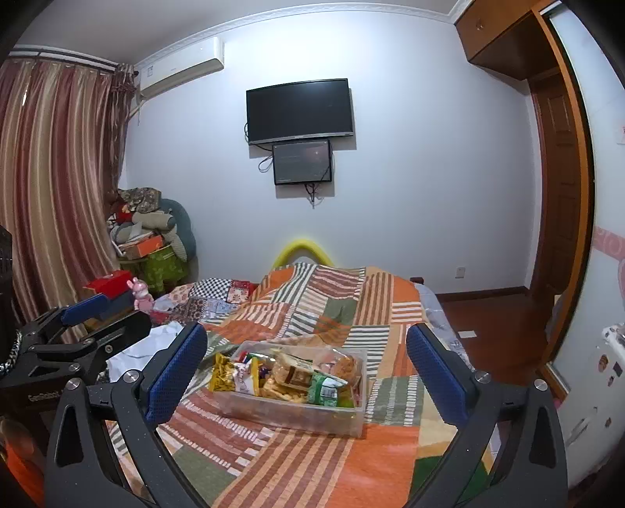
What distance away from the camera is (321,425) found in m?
0.300

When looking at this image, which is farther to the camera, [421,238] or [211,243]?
[211,243]

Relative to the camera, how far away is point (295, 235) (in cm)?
171.2

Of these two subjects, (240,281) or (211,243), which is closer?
(240,281)

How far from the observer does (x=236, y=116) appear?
149.0cm

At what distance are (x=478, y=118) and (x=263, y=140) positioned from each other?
1.625 meters

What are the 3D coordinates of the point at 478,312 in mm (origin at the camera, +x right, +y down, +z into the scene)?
(1344, 408, 1497)

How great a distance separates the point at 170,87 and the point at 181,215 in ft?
3.869

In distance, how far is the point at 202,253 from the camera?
6.049 ft

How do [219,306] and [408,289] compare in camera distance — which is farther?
[219,306]

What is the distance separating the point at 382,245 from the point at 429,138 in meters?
0.856

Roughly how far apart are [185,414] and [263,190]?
4.983 feet

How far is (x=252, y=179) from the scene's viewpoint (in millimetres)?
1625

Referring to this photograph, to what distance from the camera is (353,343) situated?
63.5 cm

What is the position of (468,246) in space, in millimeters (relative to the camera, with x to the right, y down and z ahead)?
(1260, -102, 1555)

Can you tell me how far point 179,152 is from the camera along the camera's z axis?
5.316 ft

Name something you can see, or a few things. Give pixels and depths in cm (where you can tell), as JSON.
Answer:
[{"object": "green pack", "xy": [323, 387], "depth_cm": 30.6}, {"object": "clear plastic bin", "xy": [289, 412]}, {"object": "brown pack", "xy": [293, 373], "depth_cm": 33.4}, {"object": "yellow bag", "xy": [224, 375], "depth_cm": 33.4}]

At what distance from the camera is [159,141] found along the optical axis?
160.5 centimetres
